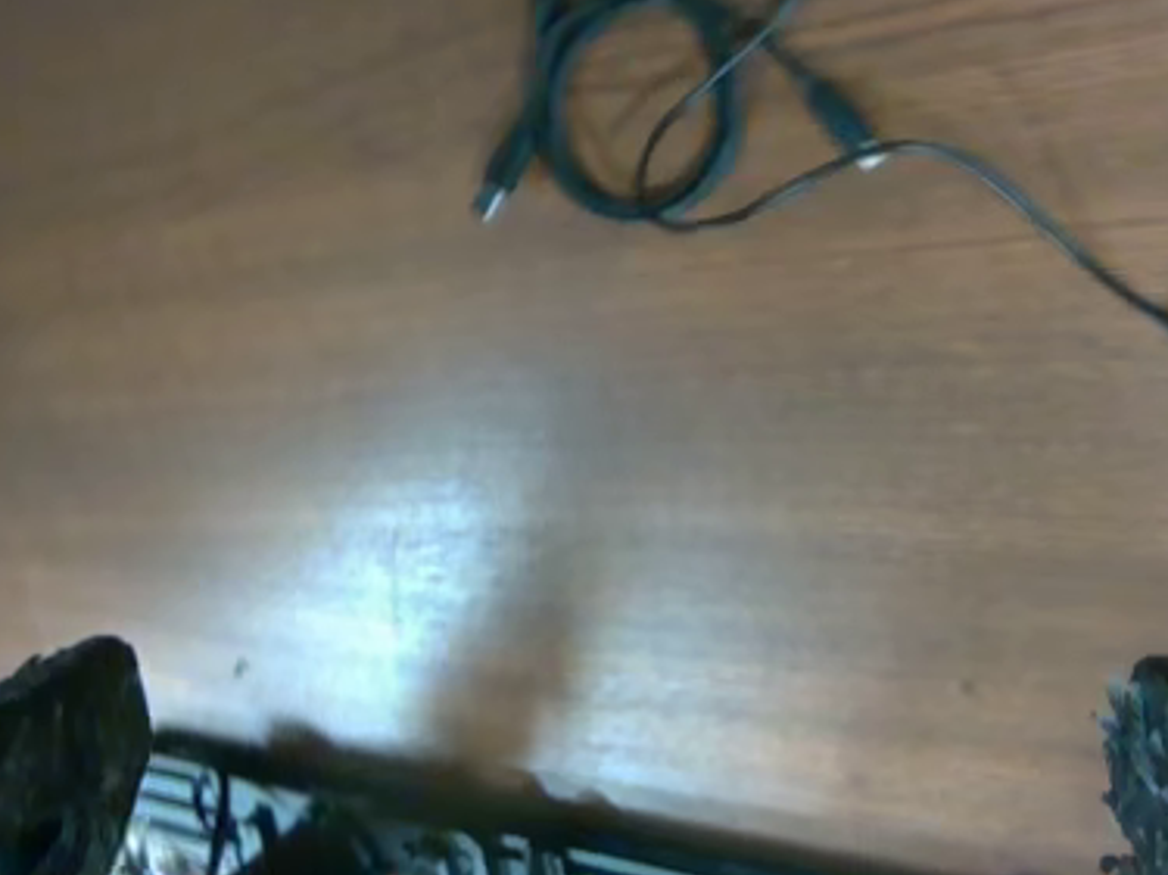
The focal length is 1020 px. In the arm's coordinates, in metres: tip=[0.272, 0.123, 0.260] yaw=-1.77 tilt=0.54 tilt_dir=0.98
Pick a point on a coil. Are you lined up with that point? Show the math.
Coil: pixel (633, 82)
Going straight down, the gripper lands at: (1048, 270)
Error right in the picture ≈ -0.153 m
Error up in the picture ≈ 0.059 m
Picture right, in the arm's axes = (cos(yaw), sin(yaw)) = (cos(-1.77), sin(-1.77)) = (-0.198, -0.980)
Picture up, in the arm's axes = (-sin(yaw), cos(yaw)) = (0.980, -0.198)
Move = error right * picture right + error up * picture up = -0.153 * (-0.198, -0.980) + 0.059 * (0.980, -0.198) = (0.088, 0.138) m
Target = tip + move = (0.272, 0.123) + (0.088, 0.138) = (0.360, 0.261) m
Length of the move = sqrt(0.088^2 + 0.138^2) = 0.164 m
Lined up (within 0.02 m)? 0.164 >= 0.02, so no
